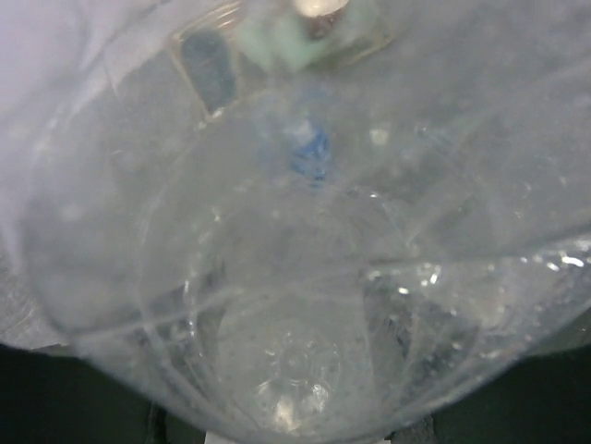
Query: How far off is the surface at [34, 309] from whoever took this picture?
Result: 47.3 cm
